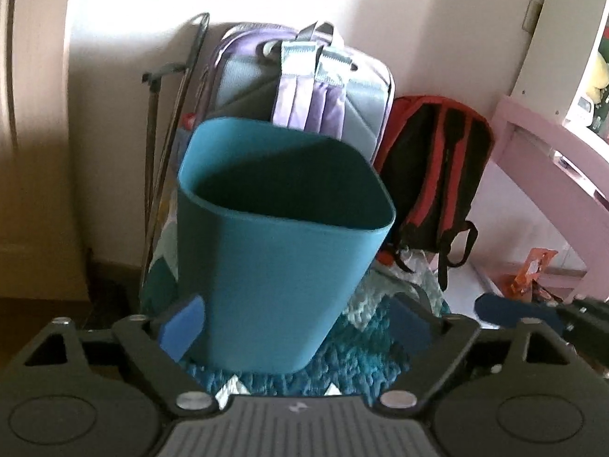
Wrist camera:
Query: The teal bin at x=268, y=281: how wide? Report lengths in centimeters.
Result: About 19.6 centimeters.
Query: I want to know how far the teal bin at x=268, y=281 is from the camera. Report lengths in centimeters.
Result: About 33.8 centimeters.
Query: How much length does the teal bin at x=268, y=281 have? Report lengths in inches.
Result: About 13.8 inches.
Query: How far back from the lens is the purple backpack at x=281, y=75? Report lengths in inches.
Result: About 18.4 inches.
